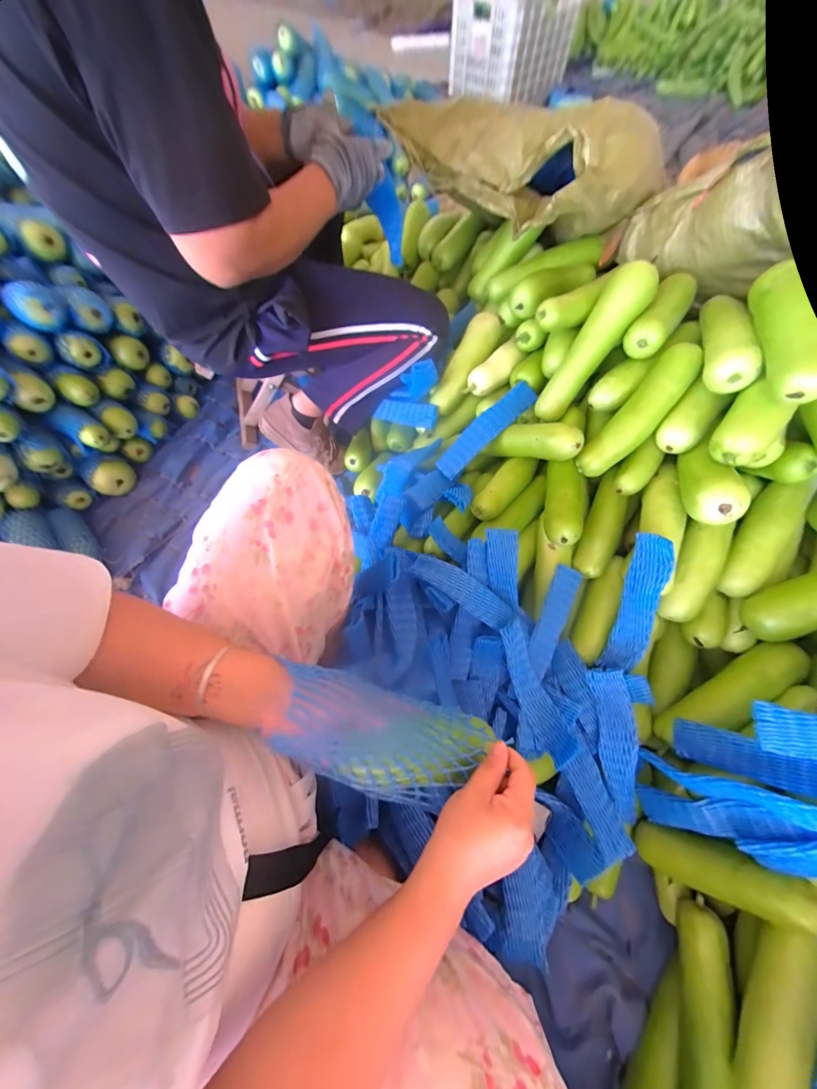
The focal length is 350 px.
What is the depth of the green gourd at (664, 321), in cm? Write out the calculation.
Edge pixels: (689, 274), (629, 358)
Physical span: about 17.3 cm
Span in the image = sqrt((689 - 629)^2 + (358 - 274)^2) = 103 px
Depth = focal length * physical span / span in the image = 350 * 17.3 / 103 = 58.8 cm
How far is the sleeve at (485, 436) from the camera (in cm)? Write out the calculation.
Edge pixels: (440, 472), (529, 386)
Physical span: about 24.4 cm
Span in the image = sqrt((529 - 440)^2 + (472 - 386)^2) = 124 px
Depth = focal length * physical span / span in the image = 350 * 24.4 / 124 = 68.9 cm
